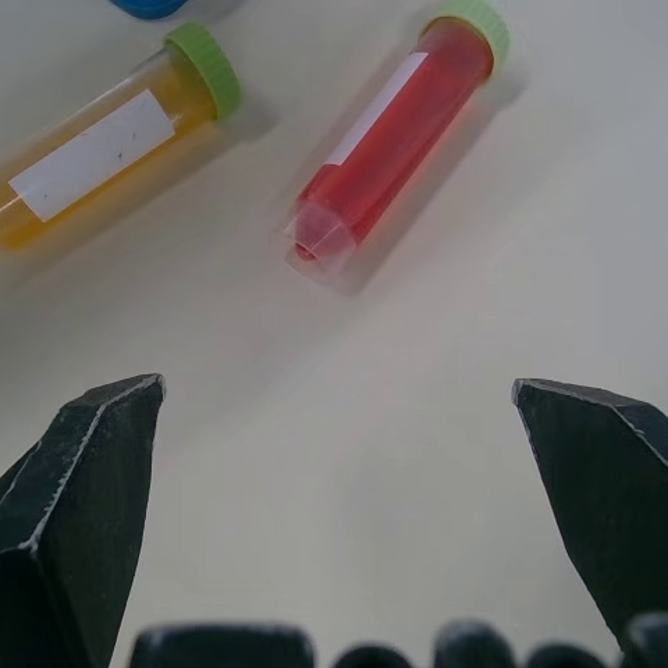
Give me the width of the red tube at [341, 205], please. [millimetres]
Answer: roughly 29 mm
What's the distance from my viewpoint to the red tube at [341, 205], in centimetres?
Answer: roughly 19.6 cm
